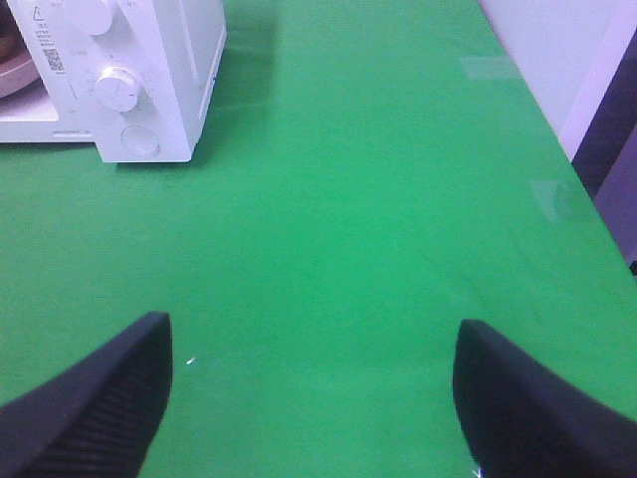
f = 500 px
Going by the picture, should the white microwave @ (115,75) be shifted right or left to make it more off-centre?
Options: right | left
left

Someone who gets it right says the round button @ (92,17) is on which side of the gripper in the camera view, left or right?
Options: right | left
left

